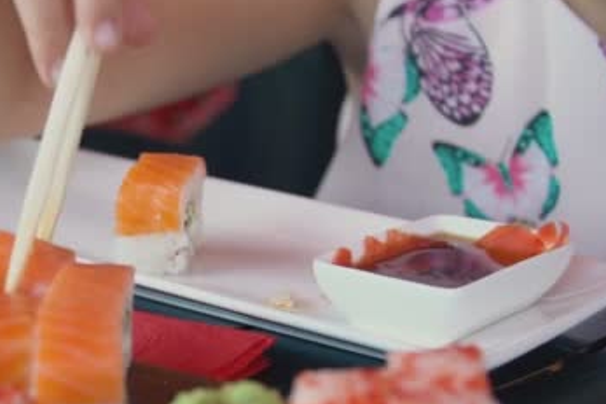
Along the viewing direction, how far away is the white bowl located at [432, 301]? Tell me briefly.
Its depth is about 75.7 cm.
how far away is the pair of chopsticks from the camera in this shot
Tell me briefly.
Looks like 72.3 cm.
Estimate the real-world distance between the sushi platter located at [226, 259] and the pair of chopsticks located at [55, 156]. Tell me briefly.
I'd say 15.3 cm.
